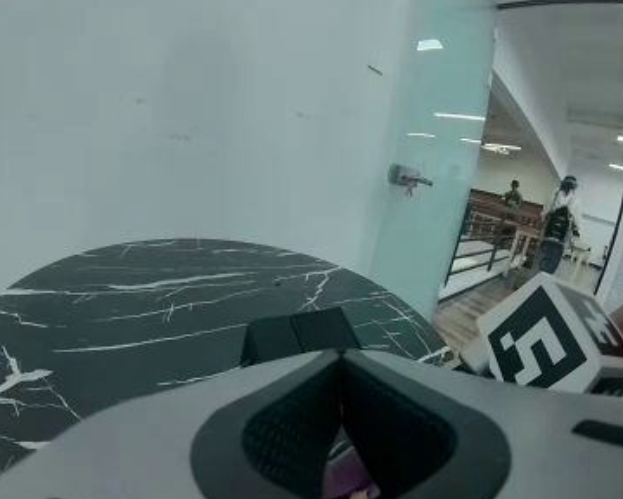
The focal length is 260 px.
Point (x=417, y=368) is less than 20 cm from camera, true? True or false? true
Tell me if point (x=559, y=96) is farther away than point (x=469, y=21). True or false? true
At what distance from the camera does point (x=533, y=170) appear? 302.2 cm
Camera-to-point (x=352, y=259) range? 112.9 cm
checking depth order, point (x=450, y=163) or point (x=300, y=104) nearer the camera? point (x=300, y=104)
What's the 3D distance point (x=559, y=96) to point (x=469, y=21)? 247.0 cm
